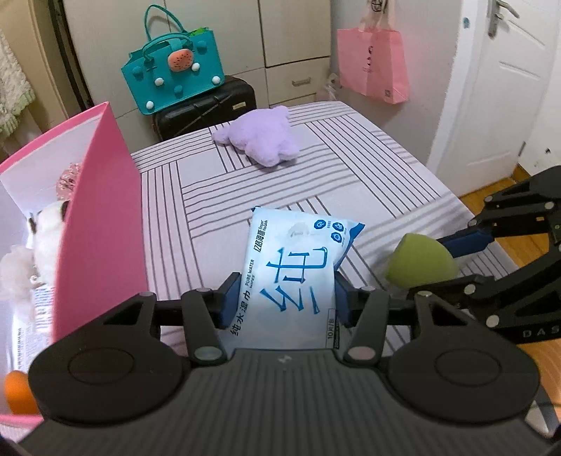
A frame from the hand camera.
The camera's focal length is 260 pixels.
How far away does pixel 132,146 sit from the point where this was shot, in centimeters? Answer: 88.6 cm
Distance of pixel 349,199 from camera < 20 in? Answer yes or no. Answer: Yes
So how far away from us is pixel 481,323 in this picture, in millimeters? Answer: 91 mm
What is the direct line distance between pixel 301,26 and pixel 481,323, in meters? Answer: 1.157 m
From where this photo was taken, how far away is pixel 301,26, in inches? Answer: 34.6 in
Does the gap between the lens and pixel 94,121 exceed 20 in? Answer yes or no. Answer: No
